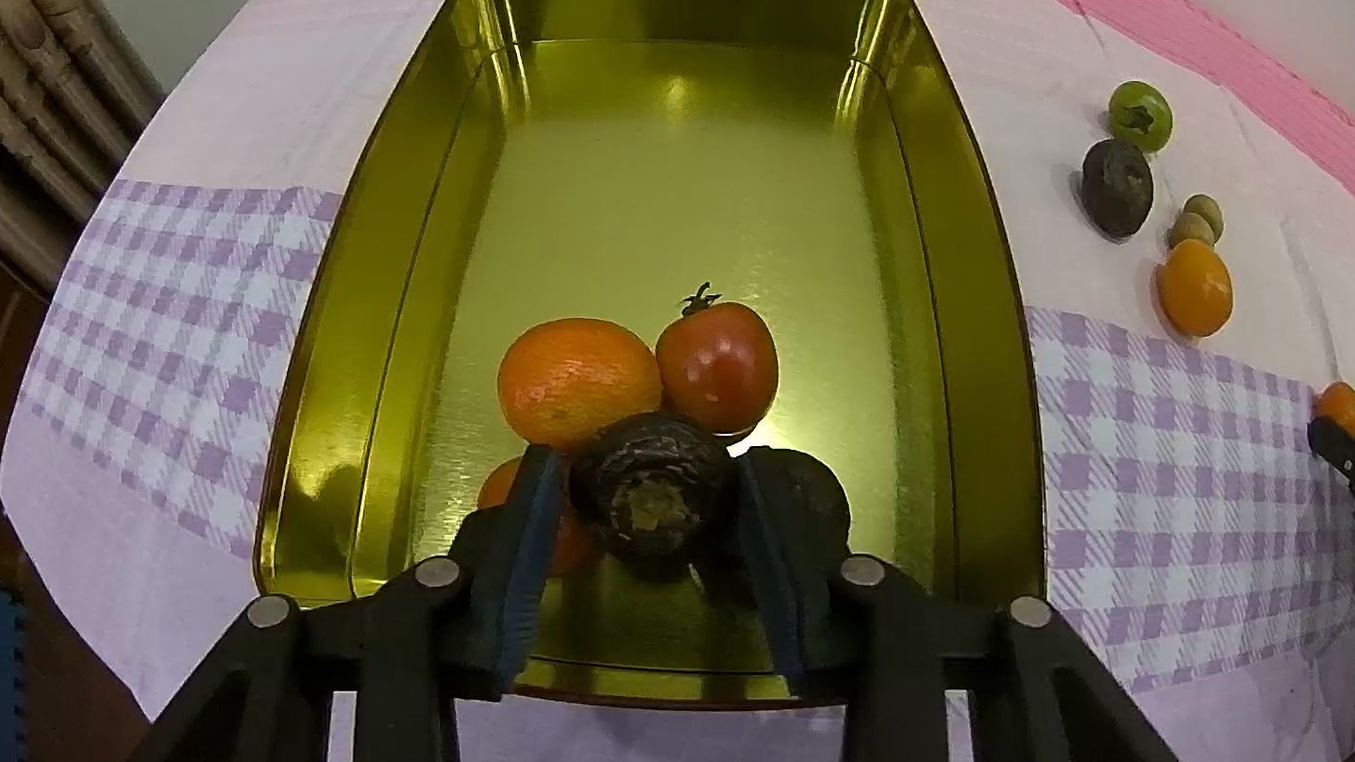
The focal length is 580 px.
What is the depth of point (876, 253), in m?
0.186
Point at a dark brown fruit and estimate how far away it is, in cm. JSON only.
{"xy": [1115, 172], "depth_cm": 17.4}
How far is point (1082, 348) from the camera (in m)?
0.167
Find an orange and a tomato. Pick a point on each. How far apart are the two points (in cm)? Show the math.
Orange: pixel (570, 376), depth ≈ 13.1 cm
Tomato: pixel (717, 358), depth ≈ 14.2 cm
Offset in the image plane ≈ 3.5 cm
Depth offset = 14.2 − 13.1 = 1.1 cm
Total distance = √(offset in the image plane² + depth offset²) = √(3.5² + 1.1²) = 3.7 cm
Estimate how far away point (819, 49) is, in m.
0.226
